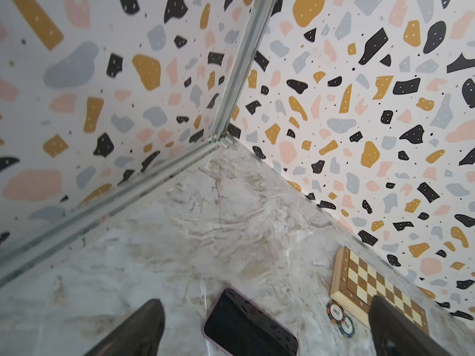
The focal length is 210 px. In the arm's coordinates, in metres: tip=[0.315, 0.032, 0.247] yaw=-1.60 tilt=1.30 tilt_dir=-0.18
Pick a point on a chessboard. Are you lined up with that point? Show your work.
Chessboard: at (357, 282)
Going straight down, the gripper lands: below the image
Error right in the image ≈ 0.323 m
Error up in the image ≈ 0.149 m
Image right, in the arm's axes = (cos(yaw), sin(yaw)) = (cos(-1.60), sin(-1.60)) = (-0.029, -1.000)
Image up, in the arm's axes = (-sin(yaw), cos(yaw)) = (1.000, -0.029)
Move = error right × image right + error up × image up = 0.323 × (-0.029, -1.000) + 0.149 × (1.000, -0.029) = (0.140, -0.327) m
New position = tip + move = (0.315, 0.032) + (0.140, -0.327) = (0.455, -0.295) m
Distance to move = √(0.140² + (-0.327)²) = 0.356 m
Lined up (within 0.02 m)? 0.356 ≥ 0.02, so no
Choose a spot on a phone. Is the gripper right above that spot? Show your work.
Phone: at (244, 332)
Going straight down, the gripper lands: below the image
Error right in the image ≈ 0.088 m
Error up in the image ≈ 0.047 m
Image right, in the arm's axes = (cos(yaw), sin(yaw)) = (cos(-1.60), sin(-1.60)) = (-0.029, -1.000)
Image up, in the arm's axes = (-sin(yaw), cos(yaw)) = (1.000, -0.029)
Move = error right × image right + error up × image up = 0.088 × (-0.029, -1.000) + 0.047 × (1.000, -0.029) = (0.044, -0.089) m
New position = tip + move = (0.315, 0.032) + (0.044, -0.089) = (0.359, -0.057) m
Distance to move = √(0.044² + (-0.089)²) = 0.099 m
Lined up (within 0.02 m)? 0.099 ≥ 0.02, so no
